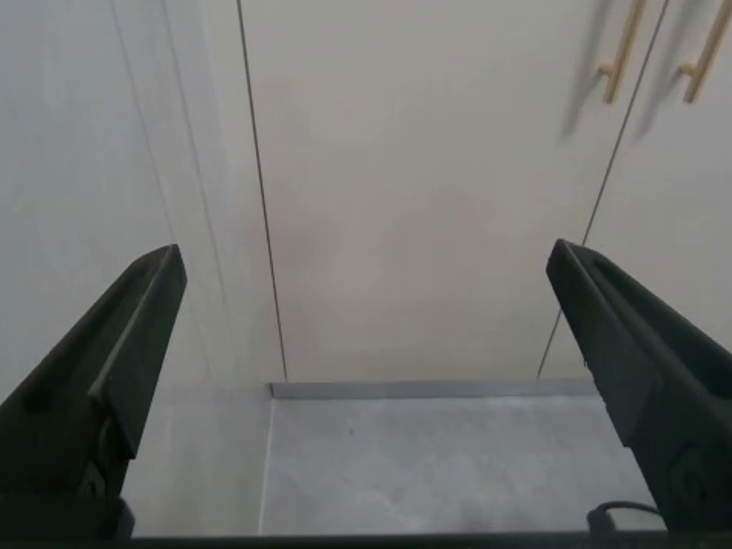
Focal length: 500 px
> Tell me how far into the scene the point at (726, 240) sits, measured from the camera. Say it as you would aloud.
twenty-five inches
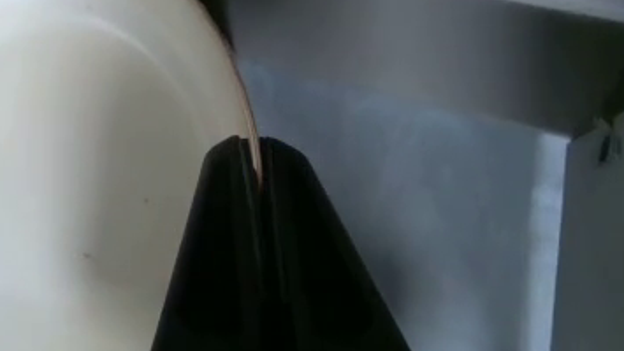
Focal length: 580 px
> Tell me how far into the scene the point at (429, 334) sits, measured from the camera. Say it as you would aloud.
twenty-seven inches
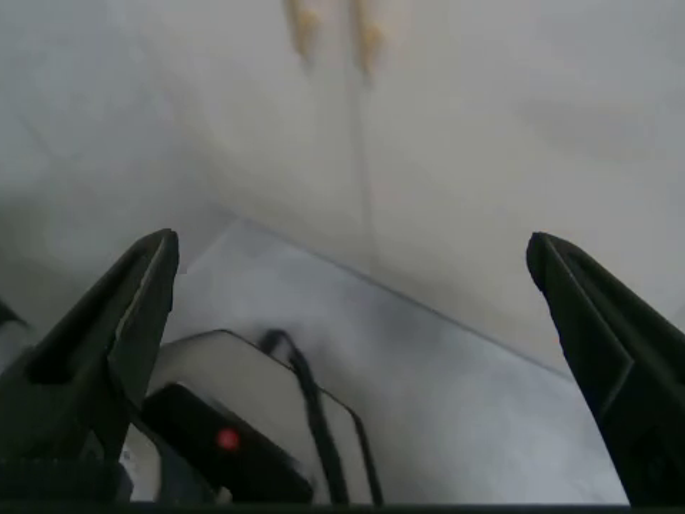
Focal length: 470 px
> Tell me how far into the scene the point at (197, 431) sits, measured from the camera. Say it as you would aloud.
twenty-six inches
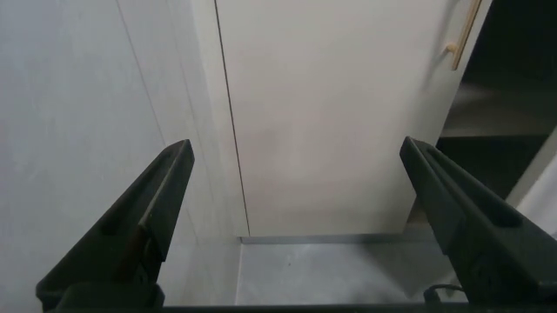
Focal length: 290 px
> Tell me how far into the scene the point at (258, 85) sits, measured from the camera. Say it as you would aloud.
eighteen inches
